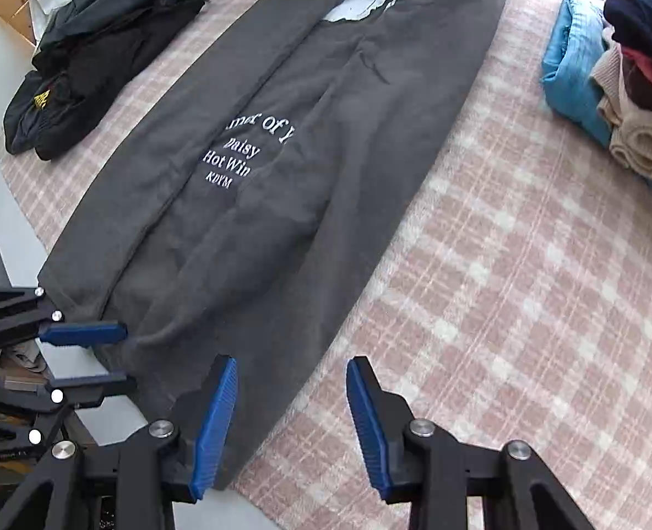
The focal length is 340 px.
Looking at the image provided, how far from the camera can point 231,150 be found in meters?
0.221

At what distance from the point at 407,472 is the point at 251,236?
0.158m

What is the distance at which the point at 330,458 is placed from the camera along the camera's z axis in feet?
0.575

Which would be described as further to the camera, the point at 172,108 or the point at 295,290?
the point at 172,108

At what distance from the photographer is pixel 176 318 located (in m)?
0.189

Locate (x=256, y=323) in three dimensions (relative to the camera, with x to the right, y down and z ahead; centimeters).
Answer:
(-3.9, 3.4, 19.0)

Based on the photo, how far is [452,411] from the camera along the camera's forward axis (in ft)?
0.530

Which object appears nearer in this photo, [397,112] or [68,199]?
[397,112]

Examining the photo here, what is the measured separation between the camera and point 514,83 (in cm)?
19.5

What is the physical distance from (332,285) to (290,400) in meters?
0.068

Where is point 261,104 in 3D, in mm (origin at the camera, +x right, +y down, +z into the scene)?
(-45, -119, 228)

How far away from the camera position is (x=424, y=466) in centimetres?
6.5

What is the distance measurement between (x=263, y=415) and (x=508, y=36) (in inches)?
13.42

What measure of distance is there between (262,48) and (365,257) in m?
0.204

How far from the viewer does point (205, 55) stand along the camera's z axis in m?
0.263

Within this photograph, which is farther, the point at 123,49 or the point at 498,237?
the point at 123,49

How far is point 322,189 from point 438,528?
17.7 centimetres

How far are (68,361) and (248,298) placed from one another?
0.190 meters

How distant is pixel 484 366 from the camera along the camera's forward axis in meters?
0.164

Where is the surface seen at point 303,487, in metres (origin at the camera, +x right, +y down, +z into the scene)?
(-0.010, 0.133, 0.172)

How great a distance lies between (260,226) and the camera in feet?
0.645
